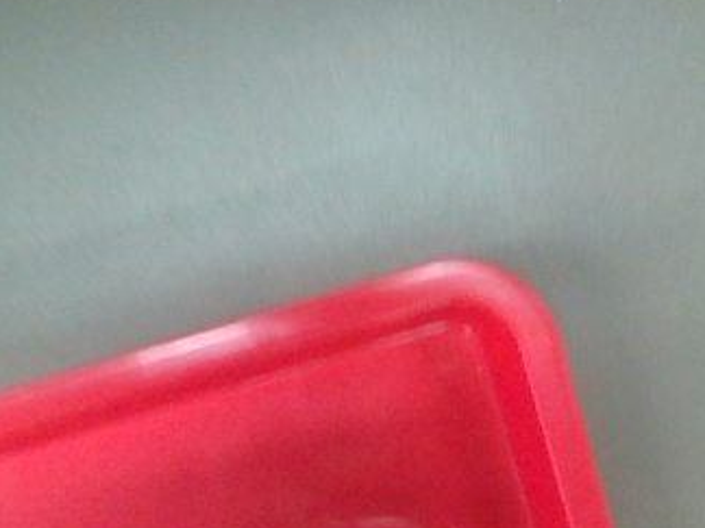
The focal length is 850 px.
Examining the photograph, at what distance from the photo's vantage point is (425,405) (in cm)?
30.9

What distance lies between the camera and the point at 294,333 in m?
0.280

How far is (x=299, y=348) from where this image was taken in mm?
289

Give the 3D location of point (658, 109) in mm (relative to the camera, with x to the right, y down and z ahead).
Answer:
(114, -58, 307)

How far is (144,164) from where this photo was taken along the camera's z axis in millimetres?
305

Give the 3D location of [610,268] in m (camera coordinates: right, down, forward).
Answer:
(0.097, 0.002, 0.309)

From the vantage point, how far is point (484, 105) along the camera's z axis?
1.005 feet

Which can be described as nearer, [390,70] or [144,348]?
[144,348]

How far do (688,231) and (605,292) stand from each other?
39mm

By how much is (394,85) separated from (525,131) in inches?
1.98

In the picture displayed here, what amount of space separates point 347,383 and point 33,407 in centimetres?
10.5

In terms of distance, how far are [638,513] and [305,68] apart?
0.208 meters

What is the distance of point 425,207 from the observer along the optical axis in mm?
307

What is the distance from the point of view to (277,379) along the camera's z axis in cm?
30.7

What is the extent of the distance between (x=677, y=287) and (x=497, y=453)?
0.303 ft

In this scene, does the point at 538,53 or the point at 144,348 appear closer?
the point at 144,348

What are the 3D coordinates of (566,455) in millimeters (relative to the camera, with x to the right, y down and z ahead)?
(74, 66, 283)

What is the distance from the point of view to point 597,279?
1.014 feet

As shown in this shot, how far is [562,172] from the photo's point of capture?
12.11 inches

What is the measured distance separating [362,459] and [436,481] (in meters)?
0.029
